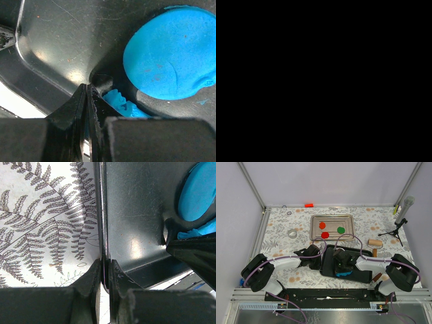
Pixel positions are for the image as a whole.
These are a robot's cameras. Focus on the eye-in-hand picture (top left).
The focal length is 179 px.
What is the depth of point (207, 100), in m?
0.121
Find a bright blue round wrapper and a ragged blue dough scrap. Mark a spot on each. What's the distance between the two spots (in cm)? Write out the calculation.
Bright blue round wrapper: at (179, 63), depth ≈ 11.2 cm
Ragged blue dough scrap: at (121, 105), depth ≈ 13.9 cm
Gap in the image plane ≈ 4.5 cm
Depth gap = 13.9 − 11.2 = 2.7 cm
Distance = √(gap in the image plane² + depth gap²) = √(4.5² + 2.7²) = 5.2 cm
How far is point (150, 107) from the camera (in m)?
0.143
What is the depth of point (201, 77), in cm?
11.1
